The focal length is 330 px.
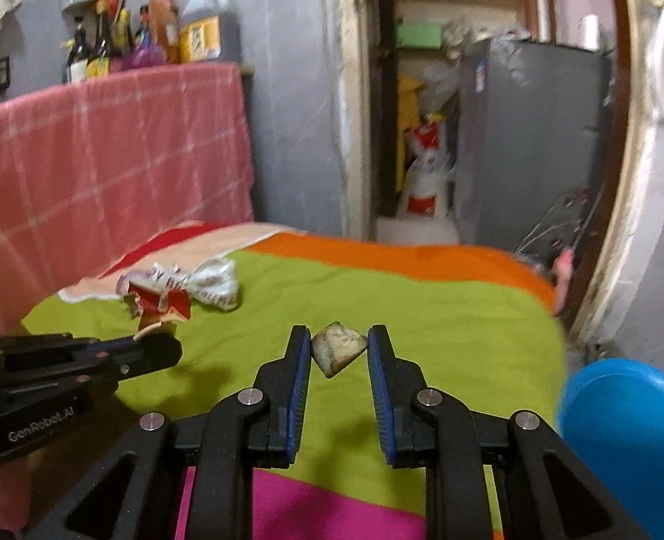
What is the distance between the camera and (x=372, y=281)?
0.980ft

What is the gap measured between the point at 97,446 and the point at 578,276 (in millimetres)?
1102

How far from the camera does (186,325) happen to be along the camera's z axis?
0.267 meters

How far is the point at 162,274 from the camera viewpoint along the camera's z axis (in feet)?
0.893

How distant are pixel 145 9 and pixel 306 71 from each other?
50.2 centimetres

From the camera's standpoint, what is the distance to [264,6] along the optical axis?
52.7cm

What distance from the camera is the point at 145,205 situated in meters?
0.416

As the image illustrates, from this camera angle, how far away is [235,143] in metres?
0.603

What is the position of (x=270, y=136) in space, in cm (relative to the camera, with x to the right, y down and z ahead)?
(-14.4, -30.9, 69.8)

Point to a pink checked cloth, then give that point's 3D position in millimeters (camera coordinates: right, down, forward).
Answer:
[116, 151], at (-289, -152, 342)

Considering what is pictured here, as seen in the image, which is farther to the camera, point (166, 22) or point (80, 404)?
point (166, 22)

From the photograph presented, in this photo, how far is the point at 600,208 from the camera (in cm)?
65.2

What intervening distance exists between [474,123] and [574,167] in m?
0.400

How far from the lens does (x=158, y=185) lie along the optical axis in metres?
0.433

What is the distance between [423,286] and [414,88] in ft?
4.616

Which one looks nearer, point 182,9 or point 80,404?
point 80,404

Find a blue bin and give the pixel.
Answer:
[635, 448]

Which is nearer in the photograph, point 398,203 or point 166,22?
point 166,22

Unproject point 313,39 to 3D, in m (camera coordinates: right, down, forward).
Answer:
(-0.040, -0.483, 0.557)
